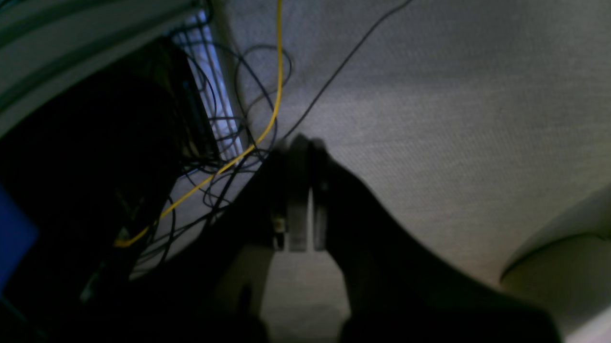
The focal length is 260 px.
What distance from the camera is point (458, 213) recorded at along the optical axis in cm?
96.6

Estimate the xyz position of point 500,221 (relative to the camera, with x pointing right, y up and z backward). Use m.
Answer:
(0.762, -0.197, -1.021)

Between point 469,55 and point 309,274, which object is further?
point 309,274

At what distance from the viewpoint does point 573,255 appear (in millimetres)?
1015

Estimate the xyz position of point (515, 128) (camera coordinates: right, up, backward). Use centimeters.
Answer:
(61.5, 12.5, -76.5)

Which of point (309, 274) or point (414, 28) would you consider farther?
point (309, 274)

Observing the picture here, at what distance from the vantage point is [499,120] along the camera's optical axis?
0.740m

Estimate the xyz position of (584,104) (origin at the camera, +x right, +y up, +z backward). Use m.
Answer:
(0.798, 0.191, -0.738)

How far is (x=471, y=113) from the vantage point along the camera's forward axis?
2.357 feet

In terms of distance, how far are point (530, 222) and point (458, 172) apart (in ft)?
1.636

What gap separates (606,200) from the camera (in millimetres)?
1011

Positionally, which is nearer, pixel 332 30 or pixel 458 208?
pixel 332 30

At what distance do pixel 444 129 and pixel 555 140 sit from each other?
38.9 centimetres

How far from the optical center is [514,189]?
3.027ft

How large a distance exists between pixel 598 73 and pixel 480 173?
0.381m

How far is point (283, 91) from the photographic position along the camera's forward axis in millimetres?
631

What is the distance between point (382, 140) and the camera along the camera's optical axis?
744 mm

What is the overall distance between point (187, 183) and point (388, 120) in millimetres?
578

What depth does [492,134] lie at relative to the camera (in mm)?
769

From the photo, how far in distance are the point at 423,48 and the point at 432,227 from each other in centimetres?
67.4

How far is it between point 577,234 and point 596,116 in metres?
0.655
